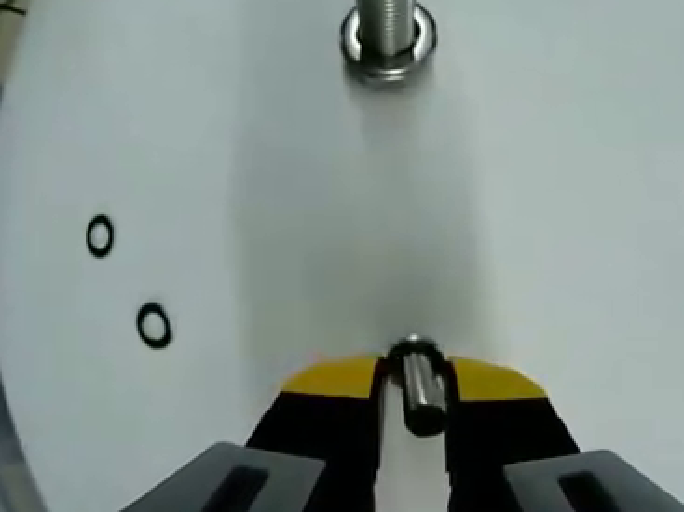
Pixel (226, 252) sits 14.7 cm from the camera.
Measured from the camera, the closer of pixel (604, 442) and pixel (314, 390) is pixel (314, 390).
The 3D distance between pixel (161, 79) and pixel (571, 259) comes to 19.0 cm.
